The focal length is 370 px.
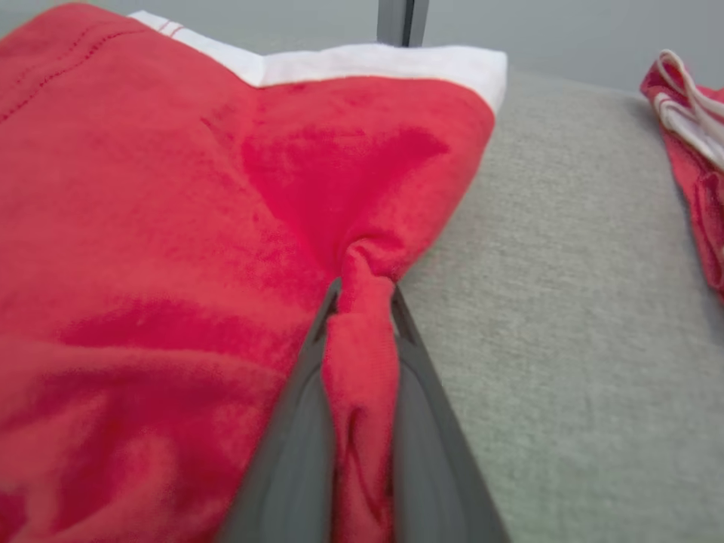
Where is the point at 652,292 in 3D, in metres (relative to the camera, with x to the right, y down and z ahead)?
(0.099, 0.007, 0.123)

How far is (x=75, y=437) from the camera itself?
3.20 inches

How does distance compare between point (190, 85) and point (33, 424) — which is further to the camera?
point (190, 85)

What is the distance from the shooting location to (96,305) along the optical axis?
0.09 metres

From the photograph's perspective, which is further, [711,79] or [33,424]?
[711,79]

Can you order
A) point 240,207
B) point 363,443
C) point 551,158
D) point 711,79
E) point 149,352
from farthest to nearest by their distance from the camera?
1. point 711,79
2. point 551,158
3. point 240,207
4. point 149,352
5. point 363,443

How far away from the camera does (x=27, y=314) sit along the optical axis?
0.09 m

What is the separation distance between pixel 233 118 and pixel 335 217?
0.191ft

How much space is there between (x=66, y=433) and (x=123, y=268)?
41 millimetres

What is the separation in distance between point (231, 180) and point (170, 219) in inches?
0.88

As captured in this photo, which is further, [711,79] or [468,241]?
[711,79]

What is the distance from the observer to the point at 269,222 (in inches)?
4.56

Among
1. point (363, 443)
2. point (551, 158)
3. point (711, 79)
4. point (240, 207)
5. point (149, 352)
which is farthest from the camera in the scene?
point (711, 79)

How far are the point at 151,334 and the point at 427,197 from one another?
7.9 cm

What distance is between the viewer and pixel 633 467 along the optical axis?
91 mm

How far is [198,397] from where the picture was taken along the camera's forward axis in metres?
0.09

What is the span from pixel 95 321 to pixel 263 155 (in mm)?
68

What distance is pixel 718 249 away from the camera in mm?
126

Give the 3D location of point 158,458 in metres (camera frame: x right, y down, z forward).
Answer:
(-0.044, 0.041, 0.081)

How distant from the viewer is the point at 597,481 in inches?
3.48

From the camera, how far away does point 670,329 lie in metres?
0.12

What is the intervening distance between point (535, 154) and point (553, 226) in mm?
49

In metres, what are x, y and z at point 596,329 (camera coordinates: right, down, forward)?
(0.073, 0.018, 0.113)
